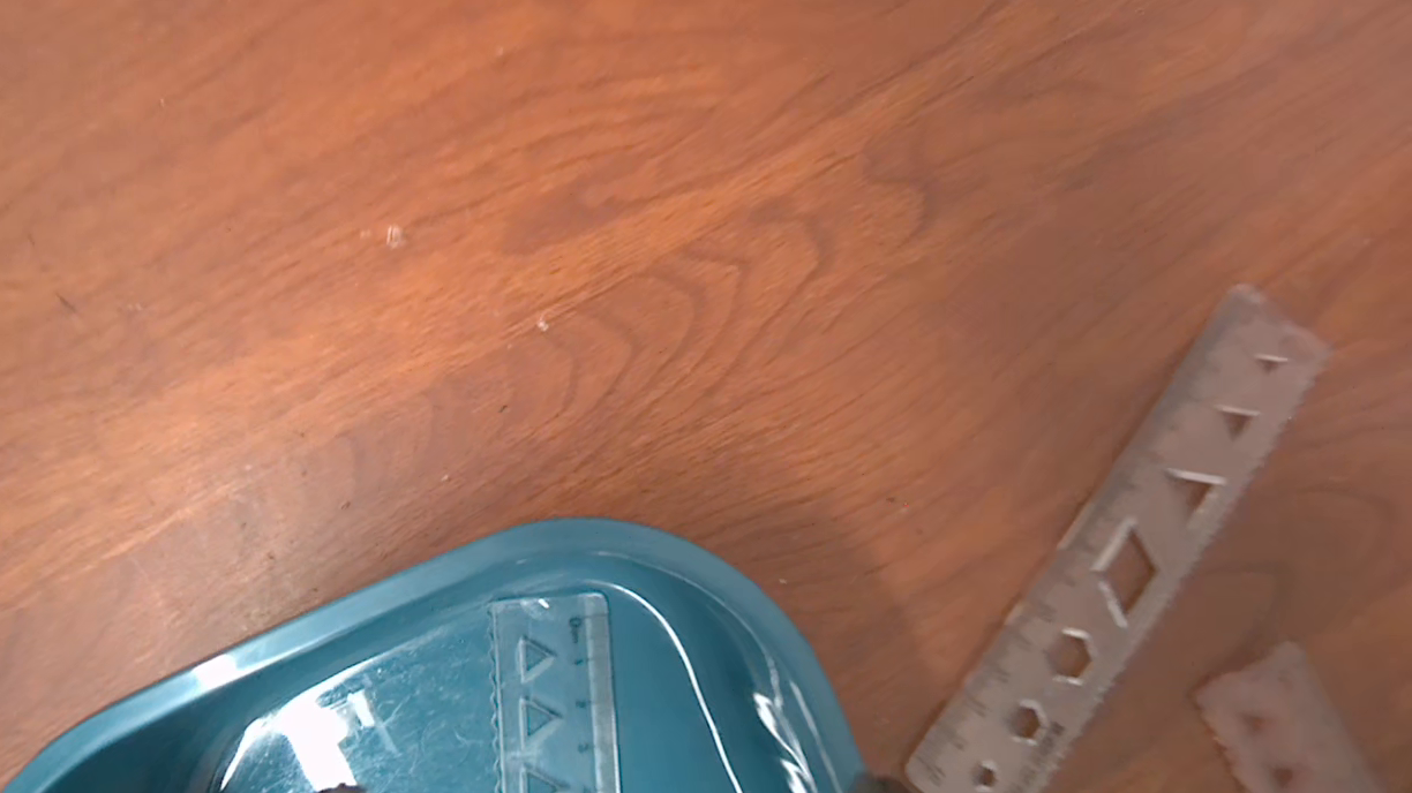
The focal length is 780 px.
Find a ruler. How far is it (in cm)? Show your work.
Position in the image: (1069, 636)
Edges: (1067, 533), (1169, 602)
Size in pixels = sqrt((1169 - 1067)**2 + (602 - 533)**2) = 123 px
Actual size ~ 3.3 cm
Distance = focal length * actual size / size in pixels = 780 * 3.3 / 123 = 20.9 cm
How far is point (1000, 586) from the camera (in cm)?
20.8
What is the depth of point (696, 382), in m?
0.20
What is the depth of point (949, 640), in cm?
20.6
